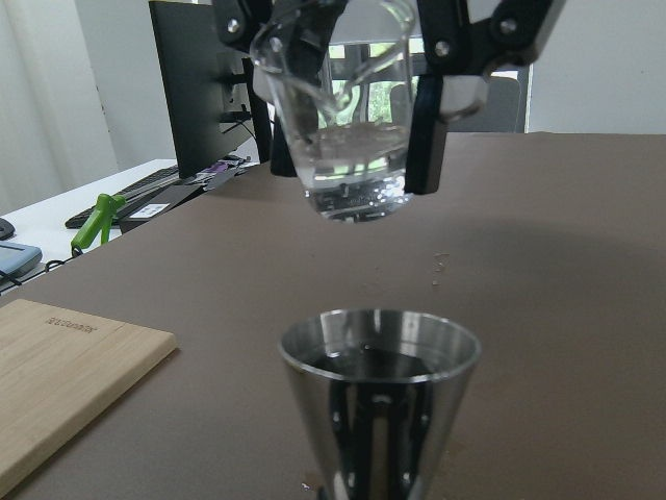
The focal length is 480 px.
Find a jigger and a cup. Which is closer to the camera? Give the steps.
Jigger: pixel (373, 434), depth ≈ 20.5 cm
Cup: pixel (331, 57), depth ≈ 13.9 cm
Comparison: 13.9 < 20.5
Closer to the camera: cup
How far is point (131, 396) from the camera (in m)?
0.422
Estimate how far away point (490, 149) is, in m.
1.094
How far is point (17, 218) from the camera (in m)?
1.240
